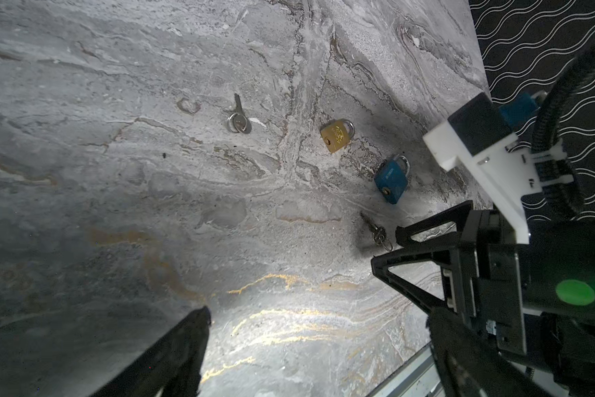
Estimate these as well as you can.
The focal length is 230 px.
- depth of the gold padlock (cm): 23.0
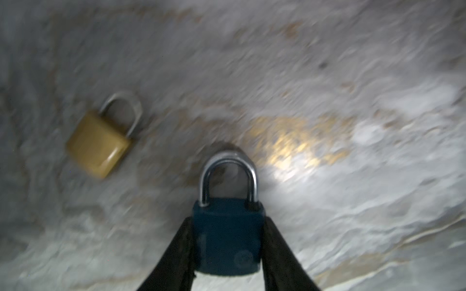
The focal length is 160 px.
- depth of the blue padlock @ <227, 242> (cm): 8.1
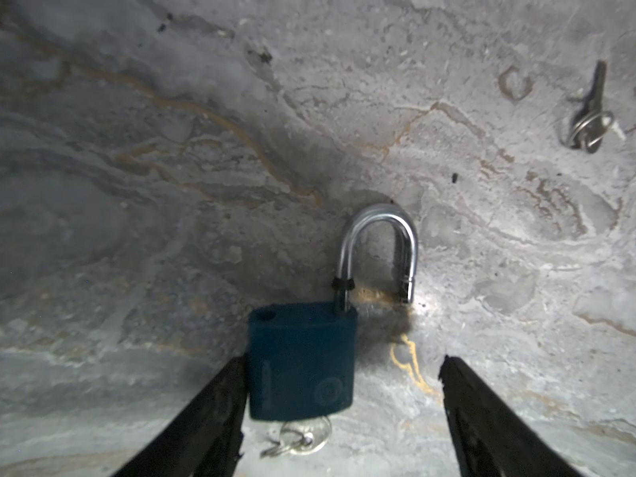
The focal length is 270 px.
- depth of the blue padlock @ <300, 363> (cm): 8.8
